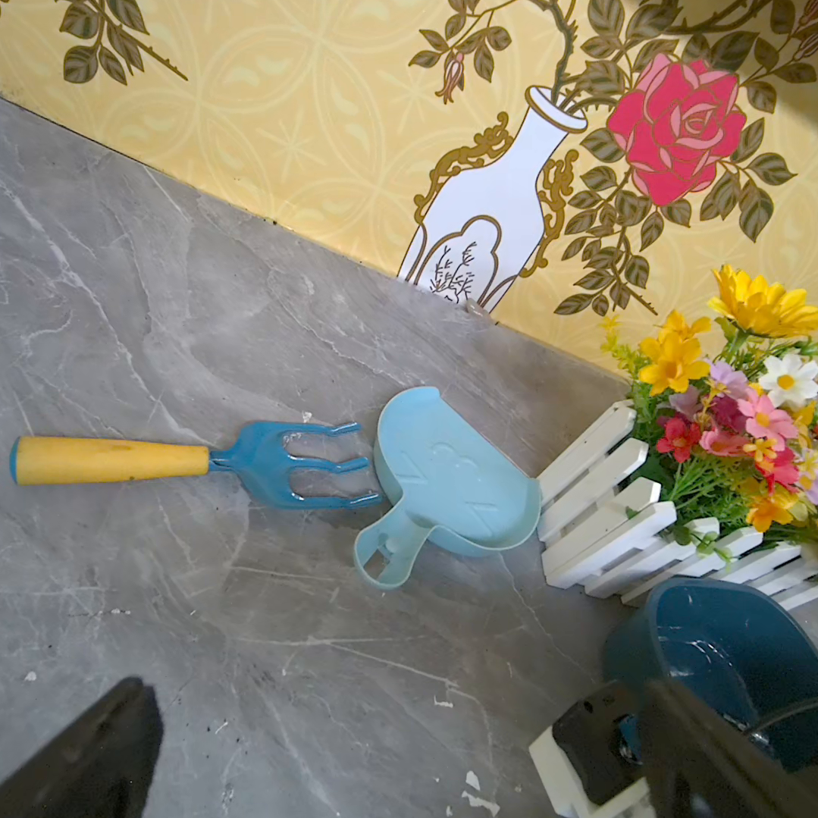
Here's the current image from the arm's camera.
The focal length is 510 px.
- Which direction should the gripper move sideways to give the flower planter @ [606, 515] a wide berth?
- Left.
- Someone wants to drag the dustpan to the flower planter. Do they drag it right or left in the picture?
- Right.
